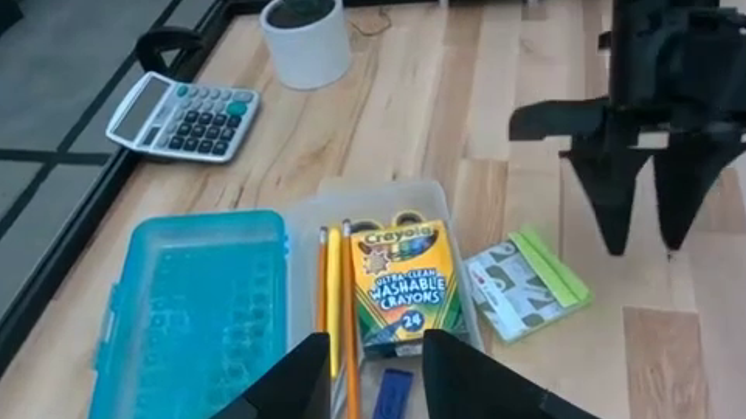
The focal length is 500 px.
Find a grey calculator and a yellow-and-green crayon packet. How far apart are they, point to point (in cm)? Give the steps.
Grey calculator: at (179, 120), depth: about 58.1 cm
Yellow-and-green crayon packet: at (407, 277), depth: about 37.1 cm
Difference in the image plane: about 29.1 cm
Depth difference = 58.1 - 37.1 = 21.0 cm
Total distance = sqrt(difference in the image plane^2 + depth difference^2) = sqrt(29.1^2 + 21.0^2) = 35.9 cm
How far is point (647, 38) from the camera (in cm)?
29.2
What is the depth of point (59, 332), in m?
0.454
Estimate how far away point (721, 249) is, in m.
0.377
